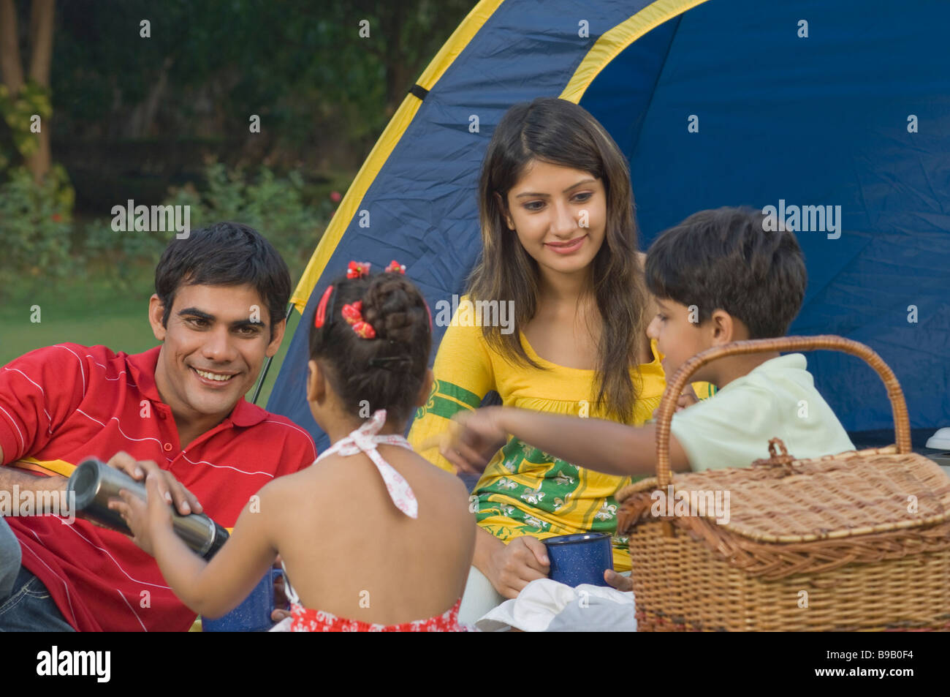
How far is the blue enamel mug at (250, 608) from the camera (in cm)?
325.4
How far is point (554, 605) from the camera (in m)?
3.35
